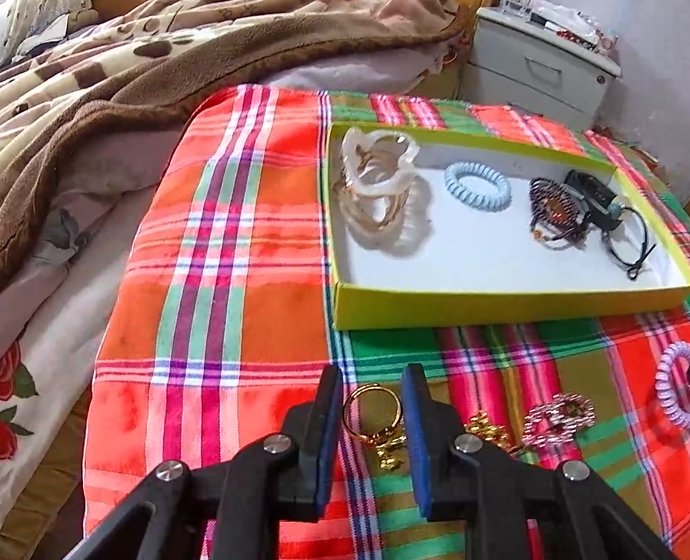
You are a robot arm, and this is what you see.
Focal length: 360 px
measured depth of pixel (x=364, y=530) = 4.5 in
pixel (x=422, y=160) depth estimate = 10.3 in
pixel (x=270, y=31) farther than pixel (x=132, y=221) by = 3.3 in
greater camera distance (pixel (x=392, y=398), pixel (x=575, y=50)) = Pixel (x=575, y=50)
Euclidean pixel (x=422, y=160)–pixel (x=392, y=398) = 7.3 in
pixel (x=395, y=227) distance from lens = 8.5 in
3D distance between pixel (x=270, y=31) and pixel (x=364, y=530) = 23.3 in
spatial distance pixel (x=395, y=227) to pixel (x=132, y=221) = 12.3 in
